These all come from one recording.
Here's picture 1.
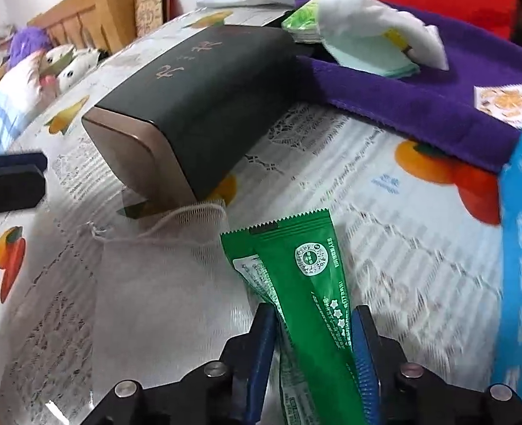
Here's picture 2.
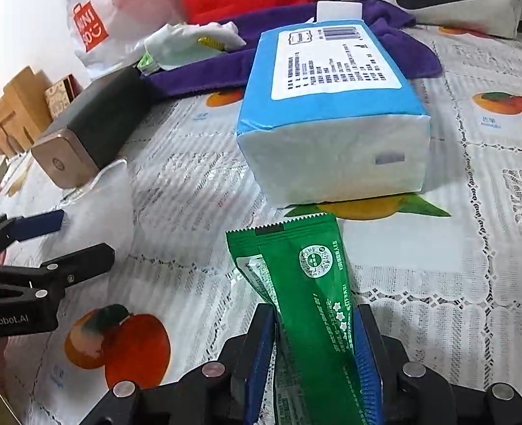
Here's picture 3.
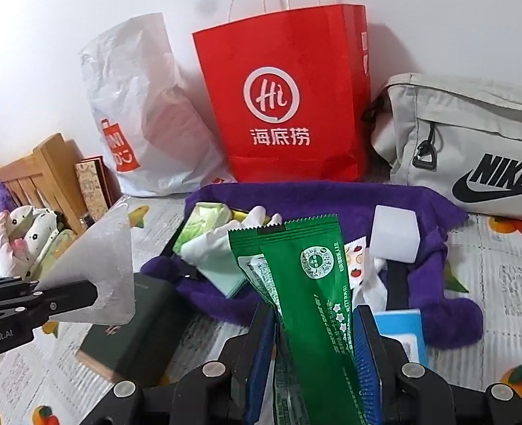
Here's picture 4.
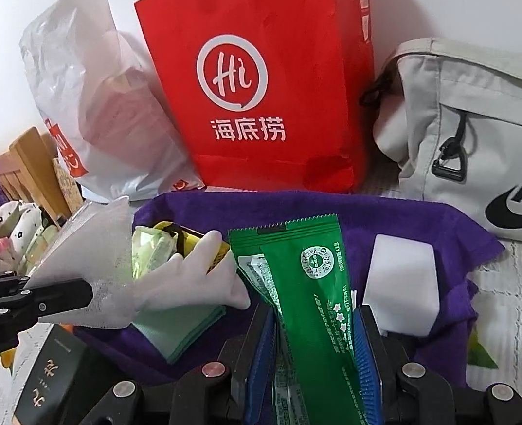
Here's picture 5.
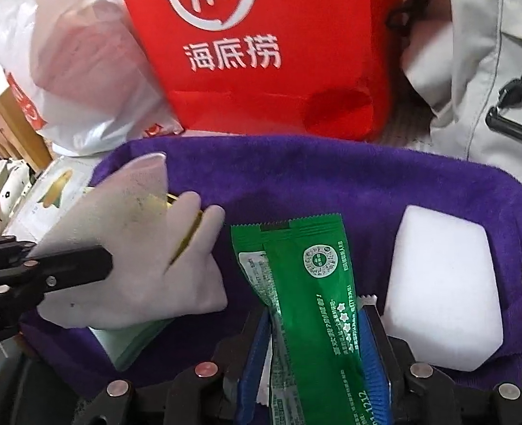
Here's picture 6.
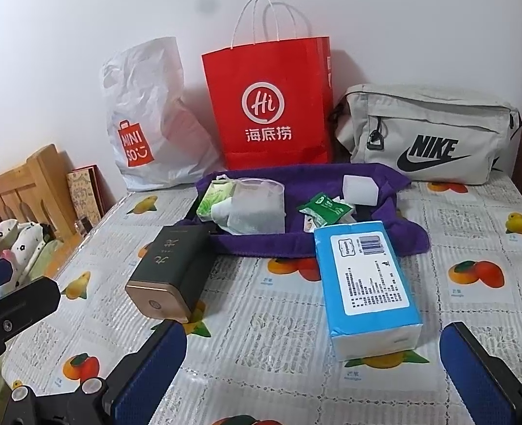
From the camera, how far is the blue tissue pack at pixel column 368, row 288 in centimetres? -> 27.5 centimetres
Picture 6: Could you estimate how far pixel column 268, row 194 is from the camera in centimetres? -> 46.5 centimetres
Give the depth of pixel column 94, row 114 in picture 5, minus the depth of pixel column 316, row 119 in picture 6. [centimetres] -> -24.8 centimetres
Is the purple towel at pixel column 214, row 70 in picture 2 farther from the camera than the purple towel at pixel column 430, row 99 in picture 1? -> yes
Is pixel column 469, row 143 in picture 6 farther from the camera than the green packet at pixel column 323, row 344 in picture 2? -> yes
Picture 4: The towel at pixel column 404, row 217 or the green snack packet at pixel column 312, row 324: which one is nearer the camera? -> the green snack packet
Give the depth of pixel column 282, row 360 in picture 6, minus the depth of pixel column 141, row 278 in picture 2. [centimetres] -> 12.2 centimetres
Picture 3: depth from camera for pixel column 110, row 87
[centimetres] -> 41.5 centimetres
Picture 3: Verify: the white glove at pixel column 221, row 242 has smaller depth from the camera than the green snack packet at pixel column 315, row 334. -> no
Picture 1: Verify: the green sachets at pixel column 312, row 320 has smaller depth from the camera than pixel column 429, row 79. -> yes
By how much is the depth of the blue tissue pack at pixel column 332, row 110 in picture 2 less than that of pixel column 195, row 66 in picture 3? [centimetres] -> 42.4 centimetres
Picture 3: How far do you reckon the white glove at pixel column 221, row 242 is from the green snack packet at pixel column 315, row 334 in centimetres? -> 21.2 centimetres
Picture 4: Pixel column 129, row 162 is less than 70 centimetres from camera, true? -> yes
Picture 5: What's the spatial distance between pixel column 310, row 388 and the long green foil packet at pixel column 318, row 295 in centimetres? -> 3.9 centimetres
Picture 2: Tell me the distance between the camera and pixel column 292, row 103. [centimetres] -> 13.2 centimetres
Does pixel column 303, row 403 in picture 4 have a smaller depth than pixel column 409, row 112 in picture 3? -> yes
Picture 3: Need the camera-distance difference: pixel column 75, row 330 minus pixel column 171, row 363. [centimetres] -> 6.2 centimetres
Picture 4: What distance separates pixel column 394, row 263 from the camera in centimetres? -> 19.9 centimetres
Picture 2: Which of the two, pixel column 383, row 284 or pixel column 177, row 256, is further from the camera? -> pixel column 177, row 256
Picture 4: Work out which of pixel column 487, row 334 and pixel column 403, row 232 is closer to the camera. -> pixel column 487, row 334
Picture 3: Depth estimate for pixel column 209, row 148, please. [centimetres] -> 51.9 centimetres
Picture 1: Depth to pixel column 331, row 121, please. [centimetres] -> 19.8 centimetres
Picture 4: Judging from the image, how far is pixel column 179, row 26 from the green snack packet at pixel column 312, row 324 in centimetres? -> 30.5 centimetres
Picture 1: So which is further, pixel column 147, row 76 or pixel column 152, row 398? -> pixel column 147, row 76
